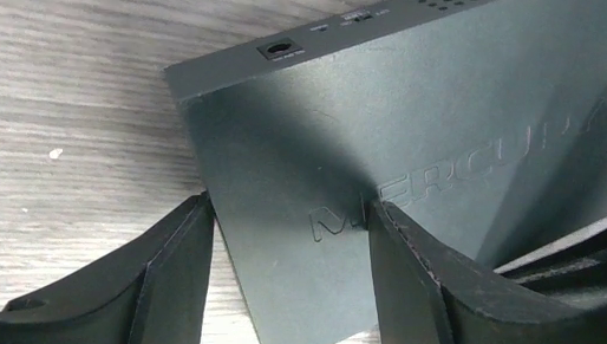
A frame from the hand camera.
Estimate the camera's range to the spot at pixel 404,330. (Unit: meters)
0.101 m.
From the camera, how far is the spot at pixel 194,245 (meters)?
0.121 m.
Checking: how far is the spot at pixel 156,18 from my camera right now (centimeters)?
12.7 cm.
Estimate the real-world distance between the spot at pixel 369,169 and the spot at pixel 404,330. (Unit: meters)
0.053 m.
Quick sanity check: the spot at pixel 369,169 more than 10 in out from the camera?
No.
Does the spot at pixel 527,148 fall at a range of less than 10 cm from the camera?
No.
